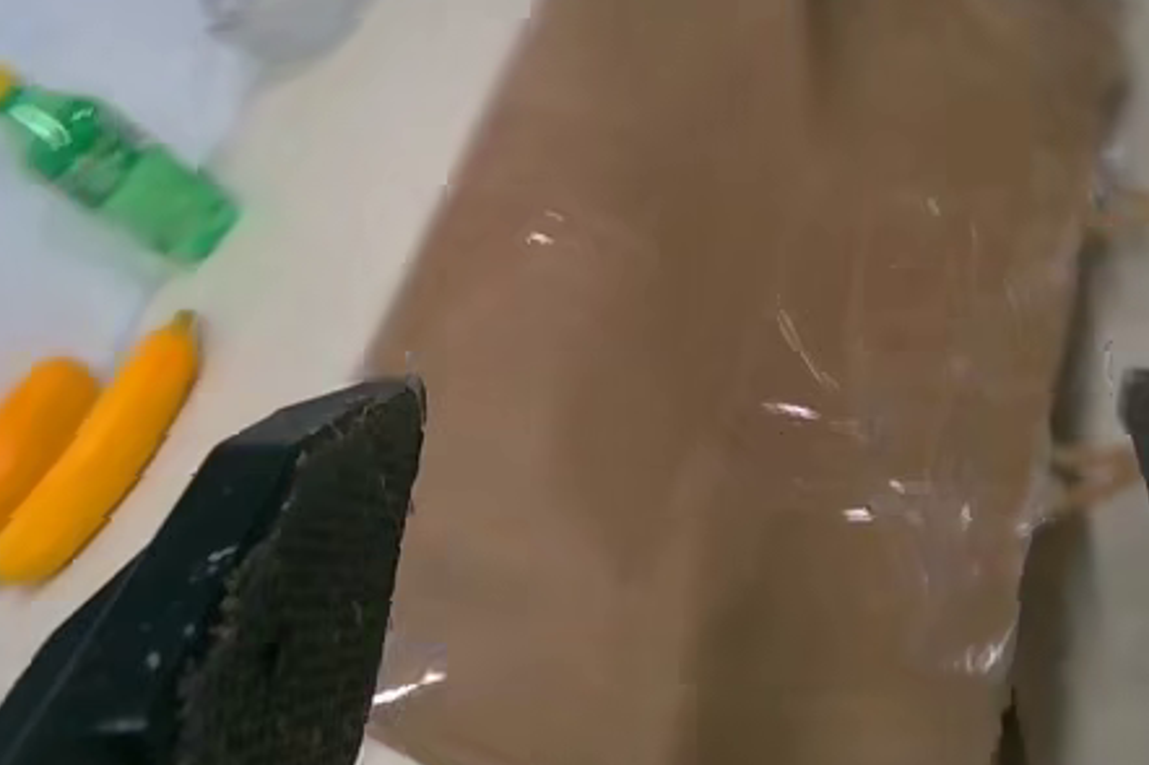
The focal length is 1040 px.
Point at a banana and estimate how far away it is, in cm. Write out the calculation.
Pixel: (81, 490)
Opposite edges: (10, 584), (196, 330)
Span in the image = sqrt((196 - 10)**2 + (584 - 330)**2) = 315 px
Real span ~ 15.7 cm
Distance = focal length * real span / span in the image = 1040 * 15.7 / 315 = 51.8 cm
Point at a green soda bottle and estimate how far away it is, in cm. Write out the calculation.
Pixel: (81, 147)
Opposite edges: (70, 198), (125, 119)
Span in the image = sqrt((125 - 70)**2 + (198 - 119)**2) = 96 px
Real span ~ 5.7 cm
Distance = focal length * real span / span in the image = 1040 * 5.7 / 96 = 61.8 cm
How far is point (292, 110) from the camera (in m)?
0.732
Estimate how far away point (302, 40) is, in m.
0.744
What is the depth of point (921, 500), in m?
0.175
